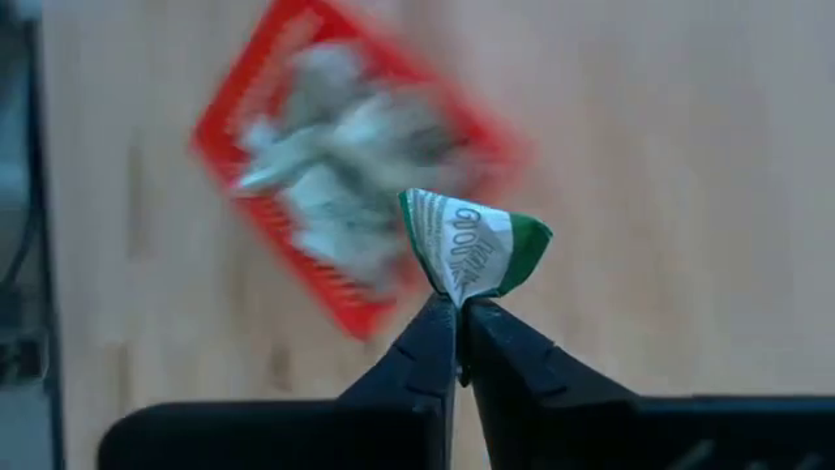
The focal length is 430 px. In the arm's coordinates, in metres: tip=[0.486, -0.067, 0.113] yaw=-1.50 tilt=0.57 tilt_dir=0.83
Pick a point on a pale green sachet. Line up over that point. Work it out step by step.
Pale green sachet: at (479, 243)
Going straight down, the gripper lands at: (537, 282)
Gap right in the image ~ 0.004 m
Gap up in the image ~ 0.017 m
Image right, in the arm's axes = (cos(yaw), sin(yaw)) = (cos(-1.50), sin(-1.50)) = (0.071, -0.997)
Image up, in the arm's axes = (-sin(yaw), cos(yaw)) = (0.997, 0.071)
Move = gap right * image right + gap up * image up = 0.004 * (0.071, -0.997) + 0.017 * (0.997, 0.071) = (0.017, -0.003) m
New position = tip + move = (0.486, -0.067) + (0.017, -0.003) = (0.503, -0.070) m
Distance to move = sqrt(0.017**2 + (-0.003)**2) = 0.017 m
Lined up before moving (within 0.02 m)? 0.017 < 0.02, so yes
